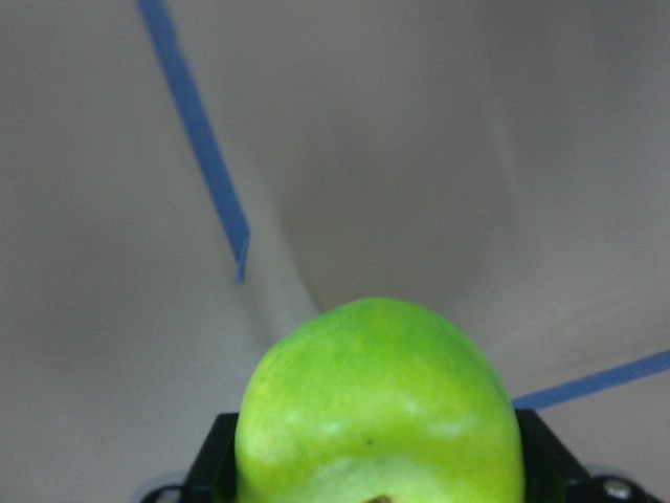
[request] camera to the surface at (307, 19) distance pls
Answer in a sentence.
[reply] The camera is separated from the surface at (307, 19) by 7.4 in.
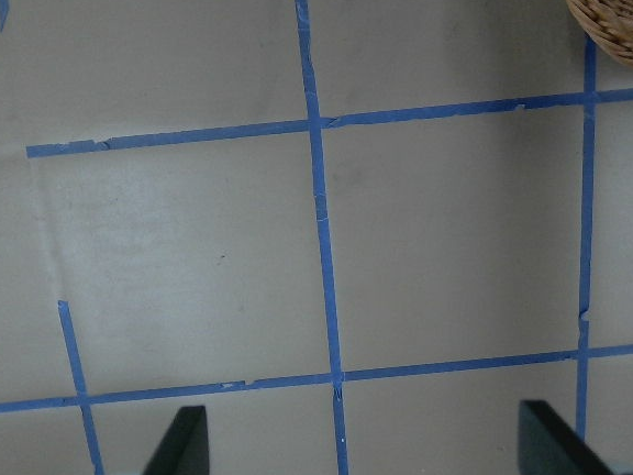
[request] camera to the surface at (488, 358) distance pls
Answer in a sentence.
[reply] The camera is separated from the surface at (488, 358) by 19.1 in.
